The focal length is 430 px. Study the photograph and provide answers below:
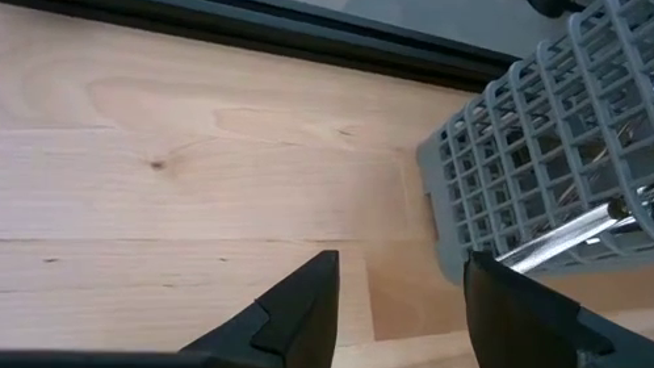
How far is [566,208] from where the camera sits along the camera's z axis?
15.7 centimetres

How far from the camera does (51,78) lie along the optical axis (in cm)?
17.5

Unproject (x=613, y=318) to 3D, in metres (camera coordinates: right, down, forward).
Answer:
(0.180, 0.084, 0.253)

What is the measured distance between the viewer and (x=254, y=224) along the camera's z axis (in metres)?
0.187

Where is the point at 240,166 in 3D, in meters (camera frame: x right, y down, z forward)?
(-0.038, -0.008, 0.194)

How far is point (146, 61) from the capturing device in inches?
7.61

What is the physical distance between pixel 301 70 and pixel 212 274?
0.114 meters

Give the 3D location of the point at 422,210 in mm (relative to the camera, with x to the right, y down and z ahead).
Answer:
(51, 14, 224)

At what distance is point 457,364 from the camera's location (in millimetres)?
200

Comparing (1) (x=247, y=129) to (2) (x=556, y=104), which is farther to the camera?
(1) (x=247, y=129)

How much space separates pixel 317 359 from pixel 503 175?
0.136 meters

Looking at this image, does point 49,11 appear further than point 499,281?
Yes

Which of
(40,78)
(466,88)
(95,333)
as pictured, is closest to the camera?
(95,333)

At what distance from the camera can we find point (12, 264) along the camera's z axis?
0.486 feet

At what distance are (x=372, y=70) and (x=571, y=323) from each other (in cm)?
20.0

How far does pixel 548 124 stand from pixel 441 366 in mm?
119

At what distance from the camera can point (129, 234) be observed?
0.166 m

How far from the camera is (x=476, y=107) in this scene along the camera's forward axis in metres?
0.200

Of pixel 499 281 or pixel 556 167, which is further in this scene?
pixel 556 167

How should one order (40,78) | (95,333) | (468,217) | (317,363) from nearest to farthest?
(317,363)
(95,333)
(40,78)
(468,217)

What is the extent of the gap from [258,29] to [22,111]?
4.10 inches

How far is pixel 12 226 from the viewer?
15.2cm

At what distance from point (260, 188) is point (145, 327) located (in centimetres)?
7.3
